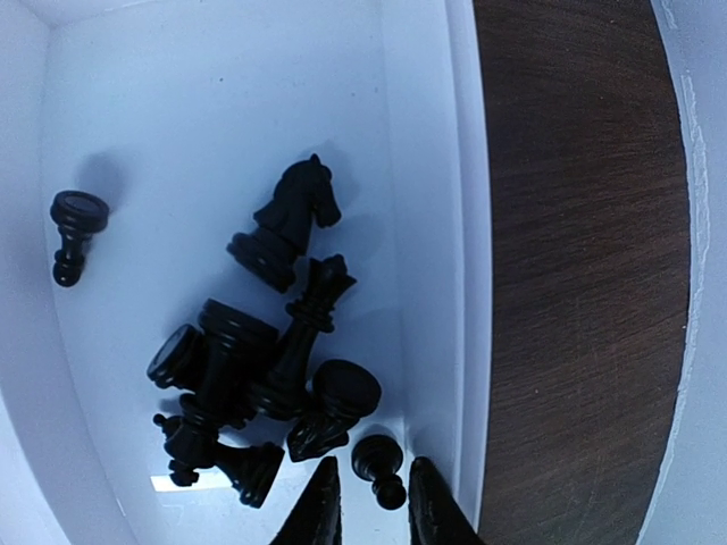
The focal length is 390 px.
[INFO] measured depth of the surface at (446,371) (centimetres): 7
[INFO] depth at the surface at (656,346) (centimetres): 13
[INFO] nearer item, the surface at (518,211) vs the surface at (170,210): surface at (170,210)
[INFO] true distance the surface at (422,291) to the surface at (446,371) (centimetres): 2
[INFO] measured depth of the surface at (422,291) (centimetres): 9
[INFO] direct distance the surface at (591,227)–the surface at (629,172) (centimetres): 3
